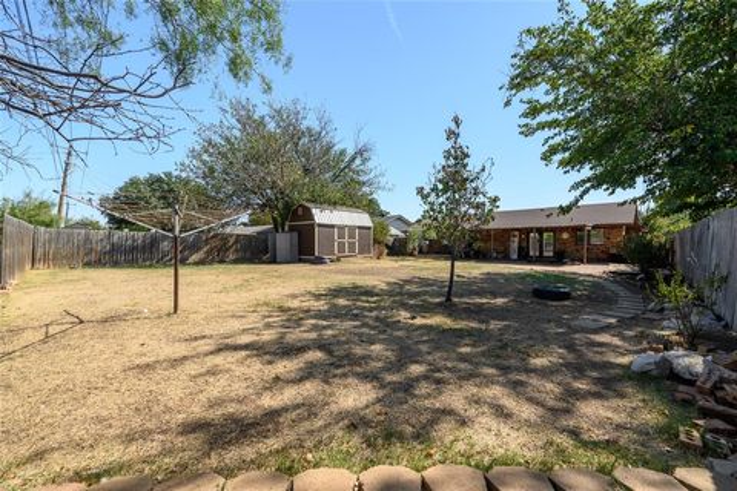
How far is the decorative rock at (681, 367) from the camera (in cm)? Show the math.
Opposite edges: (665, 357), (704, 358)
True span ≈ 37.6 cm
Apparent span = √((704 − 665)² + (358 − 357)²) = 39 px
Focal length ≈ 400 px
Depth = focal length × true span ÷ apparent span = 400 × 37.6 ÷ 39 = 385.6 cm
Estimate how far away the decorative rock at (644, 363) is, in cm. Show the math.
Opposite edges: (630, 363), (661, 360)
True span ≈ 31.8 cm
Apparent span = √((661 − 630)² + (363 − 360)²) = 31 px
Depth = focal length × true span ÷ apparent span = 400 × 31.8 ÷ 31 = 410.3 cm
